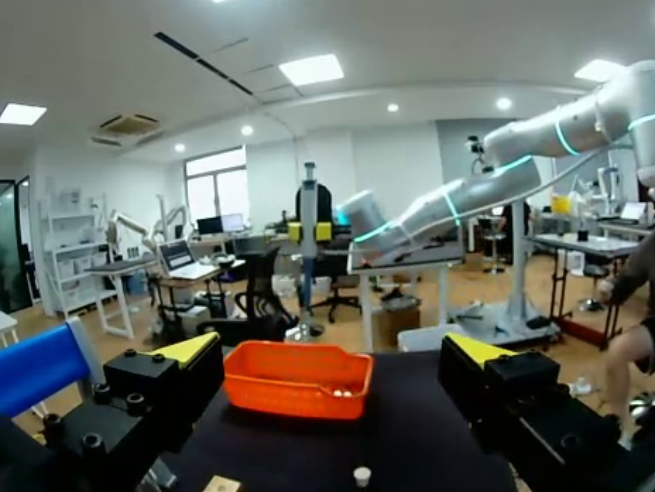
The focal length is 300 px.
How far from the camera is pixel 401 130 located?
5.031 metres

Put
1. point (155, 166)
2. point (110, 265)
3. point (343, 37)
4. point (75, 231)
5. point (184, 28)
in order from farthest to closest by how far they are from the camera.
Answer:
point (155, 166)
point (75, 231)
point (110, 265)
point (343, 37)
point (184, 28)

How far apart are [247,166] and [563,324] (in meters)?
5.557

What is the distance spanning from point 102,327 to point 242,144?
4133 mm

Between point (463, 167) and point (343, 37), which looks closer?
point (343, 37)

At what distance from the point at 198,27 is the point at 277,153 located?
374.7 centimetres

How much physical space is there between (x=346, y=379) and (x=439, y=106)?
463.3 centimetres

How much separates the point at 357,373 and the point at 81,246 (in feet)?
15.347

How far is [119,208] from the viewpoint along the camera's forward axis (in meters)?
4.341

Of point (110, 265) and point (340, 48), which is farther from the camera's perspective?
point (110, 265)

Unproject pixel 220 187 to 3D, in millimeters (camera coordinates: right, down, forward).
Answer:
(-2152, -1162, 5704)

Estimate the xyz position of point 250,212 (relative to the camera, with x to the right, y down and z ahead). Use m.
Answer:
(-1.488, -0.631, 5.653)

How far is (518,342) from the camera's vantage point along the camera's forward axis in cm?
186.8

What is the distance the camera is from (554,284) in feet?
6.263

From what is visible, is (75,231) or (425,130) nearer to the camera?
(75,231)

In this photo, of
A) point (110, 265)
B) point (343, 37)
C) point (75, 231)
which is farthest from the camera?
point (75, 231)

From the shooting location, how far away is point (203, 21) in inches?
64.36

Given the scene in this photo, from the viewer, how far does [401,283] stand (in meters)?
3.779

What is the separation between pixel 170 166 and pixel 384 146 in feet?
14.802

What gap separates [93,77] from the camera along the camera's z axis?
5.914ft

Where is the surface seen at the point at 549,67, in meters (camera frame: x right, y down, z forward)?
(2.701, -2.106, 2.380)

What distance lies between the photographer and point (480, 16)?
5.634 ft

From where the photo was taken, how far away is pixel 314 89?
135.04 inches
